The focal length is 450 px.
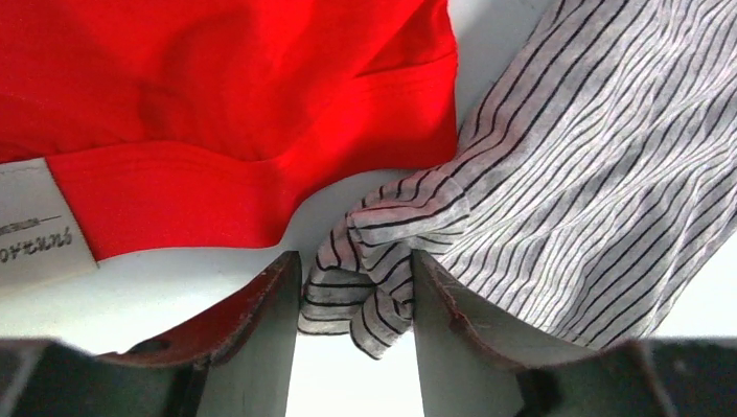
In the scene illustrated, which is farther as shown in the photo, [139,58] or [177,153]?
[177,153]

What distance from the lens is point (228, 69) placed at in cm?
9.4

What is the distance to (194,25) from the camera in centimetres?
8.7

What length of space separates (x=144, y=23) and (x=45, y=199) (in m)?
0.058

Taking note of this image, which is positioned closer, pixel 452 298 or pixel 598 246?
pixel 452 298

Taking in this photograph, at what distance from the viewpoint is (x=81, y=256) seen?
121 millimetres

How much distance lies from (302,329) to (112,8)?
0.379 feet

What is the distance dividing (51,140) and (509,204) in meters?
0.140

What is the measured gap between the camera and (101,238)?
12.1 centimetres

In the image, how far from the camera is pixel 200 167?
0.114 meters

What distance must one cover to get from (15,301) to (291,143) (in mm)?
91

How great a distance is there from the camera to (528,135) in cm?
15.2

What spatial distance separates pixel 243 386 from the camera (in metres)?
0.077

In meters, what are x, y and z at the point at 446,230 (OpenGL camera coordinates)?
(0.026, -0.007, -0.149)

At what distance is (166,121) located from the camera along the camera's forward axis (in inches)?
4.17

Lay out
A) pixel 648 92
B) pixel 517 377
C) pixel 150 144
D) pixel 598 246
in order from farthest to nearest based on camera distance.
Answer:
pixel 598 246 > pixel 648 92 > pixel 150 144 > pixel 517 377

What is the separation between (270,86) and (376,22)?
3.2cm

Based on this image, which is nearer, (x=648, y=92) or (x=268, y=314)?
(x=268, y=314)

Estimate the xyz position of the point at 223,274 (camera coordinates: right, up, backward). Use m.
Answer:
(-0.047, -0.021, -0.146)

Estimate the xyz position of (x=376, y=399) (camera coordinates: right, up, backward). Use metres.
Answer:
(0.004, -0.084, -0.197)

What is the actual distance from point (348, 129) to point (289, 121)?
27 mm

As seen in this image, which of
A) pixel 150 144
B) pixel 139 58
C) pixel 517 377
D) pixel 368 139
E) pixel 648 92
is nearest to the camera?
pixel 517 377

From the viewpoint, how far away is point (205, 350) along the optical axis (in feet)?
0.223
